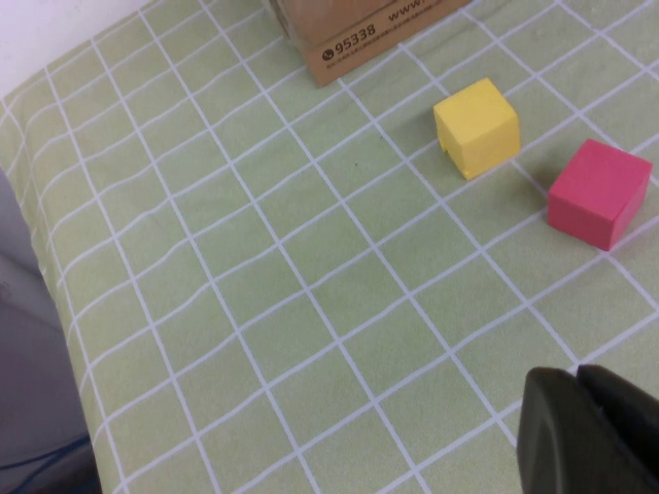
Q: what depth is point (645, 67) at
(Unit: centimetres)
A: 36.8 cm
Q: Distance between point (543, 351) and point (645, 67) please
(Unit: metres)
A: 0.186 m
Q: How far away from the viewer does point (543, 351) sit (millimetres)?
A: 311 mm
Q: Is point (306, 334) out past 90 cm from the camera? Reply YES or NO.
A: NO
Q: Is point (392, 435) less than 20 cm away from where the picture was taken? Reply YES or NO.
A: NO
